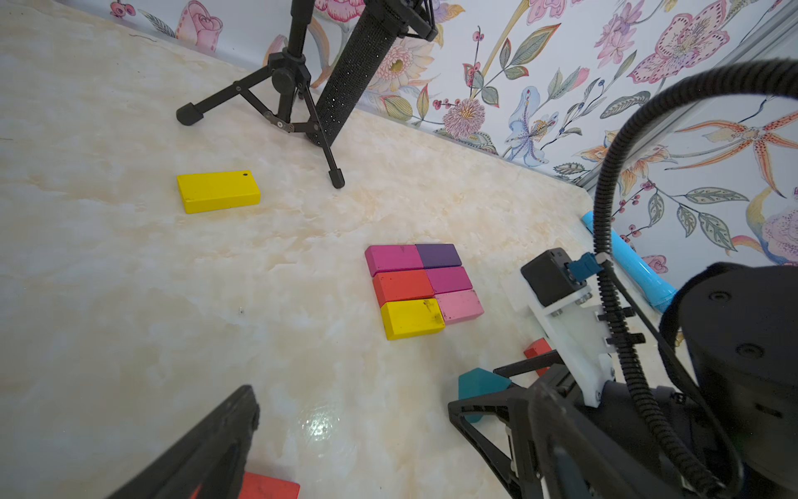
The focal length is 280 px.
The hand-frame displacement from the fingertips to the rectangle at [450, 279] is 63 mm right, 91 mm down and 205 mm forward.
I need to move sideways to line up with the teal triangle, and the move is 71 mm right.
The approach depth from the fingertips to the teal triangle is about 100 mm.
